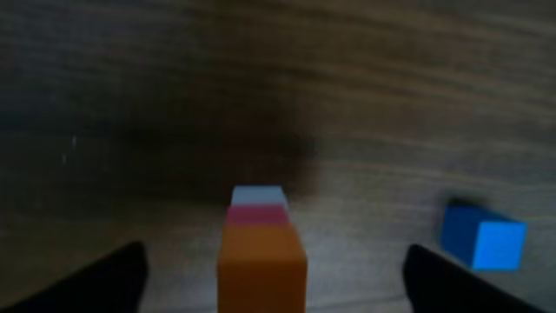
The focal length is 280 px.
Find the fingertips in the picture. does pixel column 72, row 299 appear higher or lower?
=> lower
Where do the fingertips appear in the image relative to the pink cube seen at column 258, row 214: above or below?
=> below
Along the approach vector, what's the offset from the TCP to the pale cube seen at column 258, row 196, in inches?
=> 1.8
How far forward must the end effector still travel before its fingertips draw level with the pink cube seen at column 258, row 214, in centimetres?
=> 2.1
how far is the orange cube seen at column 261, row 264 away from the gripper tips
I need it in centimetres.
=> 1.9
